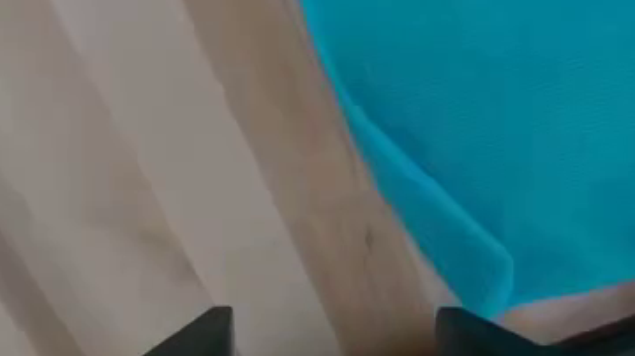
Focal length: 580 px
Aligning the claw with the teal microfiber towel seen at (x=582, y=55) in the tool frame takes 0.100 m to the right and 0.042 m up.
The teal microfiber towel seen at (x=582, y=55) lies ahead of the gripper tips, along the gripper axis, by 0.123 m.
